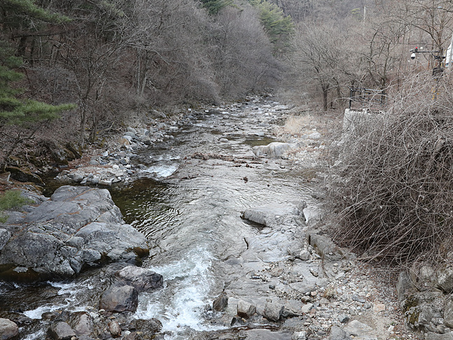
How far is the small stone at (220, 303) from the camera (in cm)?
603.1
